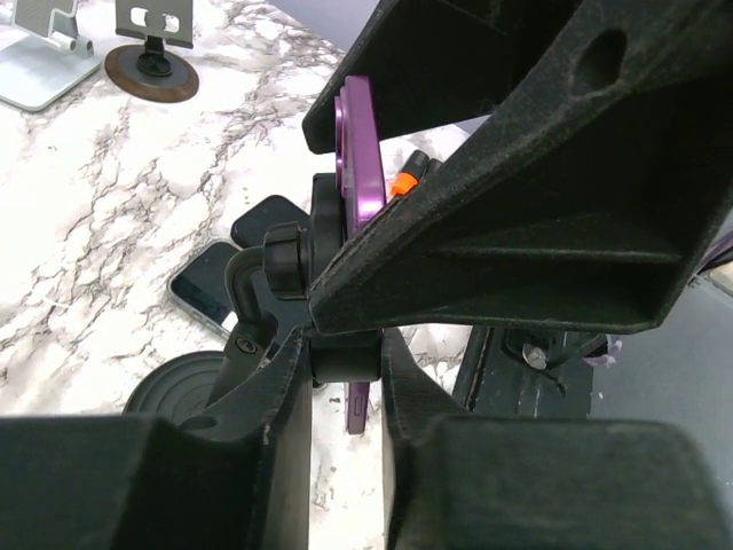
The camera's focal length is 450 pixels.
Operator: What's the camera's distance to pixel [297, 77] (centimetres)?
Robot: 60.8 cm.
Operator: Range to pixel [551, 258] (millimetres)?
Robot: 91 mm.
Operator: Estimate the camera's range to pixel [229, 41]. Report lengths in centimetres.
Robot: 59.2 cm.
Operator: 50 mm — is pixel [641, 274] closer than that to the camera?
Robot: No.
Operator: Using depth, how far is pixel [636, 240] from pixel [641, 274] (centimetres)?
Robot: 1.4 cm.
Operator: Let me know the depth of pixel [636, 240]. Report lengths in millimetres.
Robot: 89 mm.
